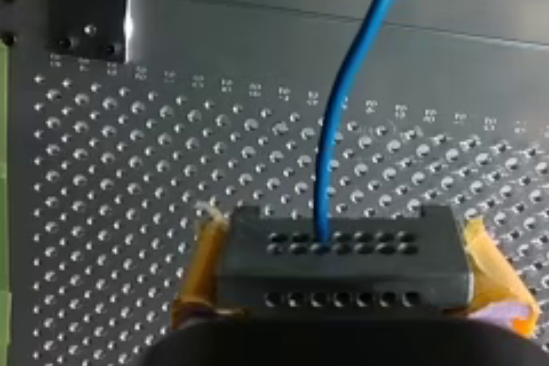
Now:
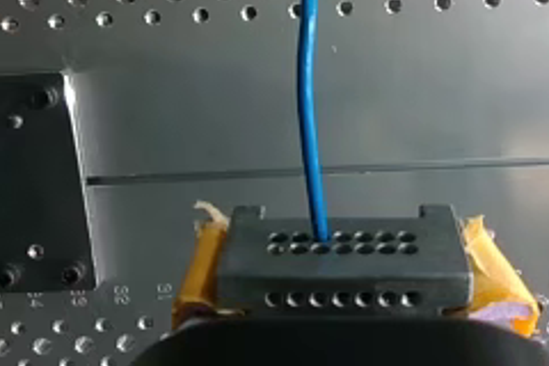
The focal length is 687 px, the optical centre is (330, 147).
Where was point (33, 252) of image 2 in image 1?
[88, 30]
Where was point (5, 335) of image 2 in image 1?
[58, 86]
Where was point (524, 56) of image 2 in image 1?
out of view
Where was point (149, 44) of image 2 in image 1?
out of view
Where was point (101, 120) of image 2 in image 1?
out of view
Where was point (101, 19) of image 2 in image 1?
out of view
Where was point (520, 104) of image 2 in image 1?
out of view
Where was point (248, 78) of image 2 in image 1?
out of view
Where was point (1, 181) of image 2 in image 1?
out of view
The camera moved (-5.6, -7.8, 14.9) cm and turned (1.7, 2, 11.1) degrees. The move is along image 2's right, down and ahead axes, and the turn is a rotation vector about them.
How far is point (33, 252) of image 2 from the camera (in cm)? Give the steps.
Same point in image 1: (88, 30)
Lens distortion: small
With the camera's turn undone = (88, 30) rotated by (-1.7, -2, -11.1) degrees = (45, 101)
Disparity in y = 101 - 252 = -151 px
Pixels from centre = 101 - 147 = -46 px
Depth = (focal length * move down - pixels from centre * move ahead) / disparity = (687 * (-7.8) - (-46) * 14.9) / (-151) = (-5358.6 - (-685.4)) / (-151) = -4673.2 / (-151) = 30.9 cm
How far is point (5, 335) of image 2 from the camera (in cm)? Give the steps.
Same point in image 1: (58, 86)
Lens distortion: small
With the camera's turn undone = (58, 86) rotated by (-1.7, -2, -11.1) degrees = (25, 162)
Disparity in y = 162 - 335 = -173 px
Pixels from centre = 162 - 147 = 15 px
Depth = (focal length * move down - pixels from centre * move ahead) / disparity = (687 * (-7.8) - 15 * 14.9) / (-173) = (-5358.6 - 223.5) / (-173) = -5582.1 / (-173) = 32.3 cm
